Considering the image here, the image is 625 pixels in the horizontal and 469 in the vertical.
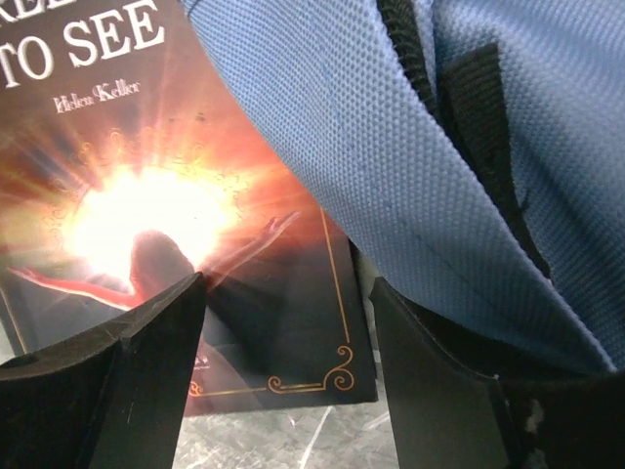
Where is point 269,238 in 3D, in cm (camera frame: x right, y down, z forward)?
(-1.5, 0.2, 14.5)

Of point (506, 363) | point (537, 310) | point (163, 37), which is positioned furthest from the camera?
point (163, 37)

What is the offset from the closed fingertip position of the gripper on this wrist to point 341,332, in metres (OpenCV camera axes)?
(0.019, 0.017, 0.001)

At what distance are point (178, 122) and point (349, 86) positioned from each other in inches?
2.78

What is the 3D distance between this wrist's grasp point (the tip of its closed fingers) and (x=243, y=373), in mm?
40

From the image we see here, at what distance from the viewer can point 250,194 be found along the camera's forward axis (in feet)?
0.465

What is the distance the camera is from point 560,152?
104 mm

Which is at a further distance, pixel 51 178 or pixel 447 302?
pixel 51 178

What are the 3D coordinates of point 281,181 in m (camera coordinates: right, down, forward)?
(-0.010, -0.017, 0.139)

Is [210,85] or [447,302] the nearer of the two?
[447,302]

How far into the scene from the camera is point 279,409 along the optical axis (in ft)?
0.535

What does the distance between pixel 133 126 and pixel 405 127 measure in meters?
0.096

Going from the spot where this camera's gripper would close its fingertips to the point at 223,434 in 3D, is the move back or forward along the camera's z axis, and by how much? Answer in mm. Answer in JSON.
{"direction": "forward", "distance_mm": 31}

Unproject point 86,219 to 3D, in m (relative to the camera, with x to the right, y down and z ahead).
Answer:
(-0.083, -0.006, 0.153)

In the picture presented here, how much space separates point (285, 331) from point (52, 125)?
0.359 ft

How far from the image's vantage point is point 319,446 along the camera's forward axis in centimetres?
17.5

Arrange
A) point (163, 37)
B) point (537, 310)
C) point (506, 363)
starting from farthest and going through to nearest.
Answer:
point (163, 37)
point (537, 310)
point (506, 363)

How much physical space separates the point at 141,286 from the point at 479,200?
0.123 metres

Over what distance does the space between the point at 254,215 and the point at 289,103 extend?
0.048 m

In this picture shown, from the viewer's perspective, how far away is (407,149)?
0.091 metres

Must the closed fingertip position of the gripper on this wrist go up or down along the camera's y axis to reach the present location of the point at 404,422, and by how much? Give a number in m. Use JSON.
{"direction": "down", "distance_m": 0.028}

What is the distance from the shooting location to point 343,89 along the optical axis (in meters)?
0.093

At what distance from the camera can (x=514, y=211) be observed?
0.117 meters

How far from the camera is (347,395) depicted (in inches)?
6.18

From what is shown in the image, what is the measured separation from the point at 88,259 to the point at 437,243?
12.7 centimetres

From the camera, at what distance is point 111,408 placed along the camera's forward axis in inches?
3.07

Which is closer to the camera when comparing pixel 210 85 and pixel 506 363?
pixel 506 363
